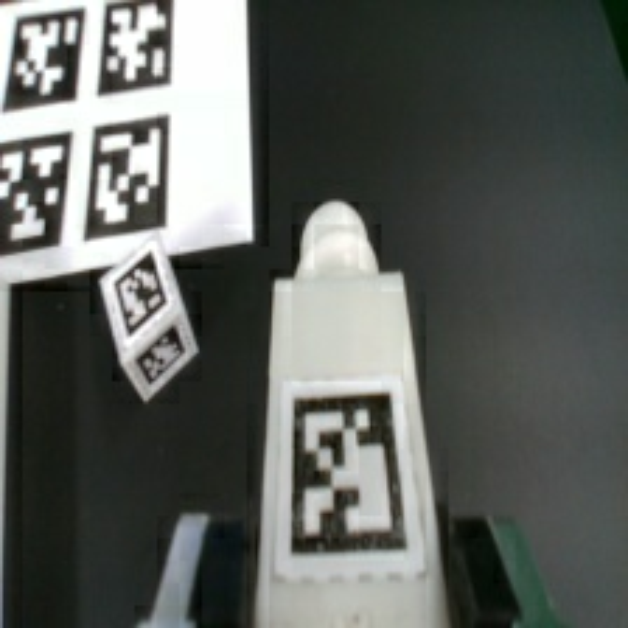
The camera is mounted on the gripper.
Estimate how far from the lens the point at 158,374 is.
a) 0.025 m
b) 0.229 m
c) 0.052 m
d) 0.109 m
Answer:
b)
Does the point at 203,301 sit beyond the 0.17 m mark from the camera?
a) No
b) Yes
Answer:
b)
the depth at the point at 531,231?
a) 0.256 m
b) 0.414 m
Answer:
a)
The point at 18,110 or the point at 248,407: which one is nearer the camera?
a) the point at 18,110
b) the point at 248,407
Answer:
b)
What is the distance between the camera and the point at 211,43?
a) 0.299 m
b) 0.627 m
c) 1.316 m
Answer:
a)
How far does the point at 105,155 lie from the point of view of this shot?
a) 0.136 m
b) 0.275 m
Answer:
b)
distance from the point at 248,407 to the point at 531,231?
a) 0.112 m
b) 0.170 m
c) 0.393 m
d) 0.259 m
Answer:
b)
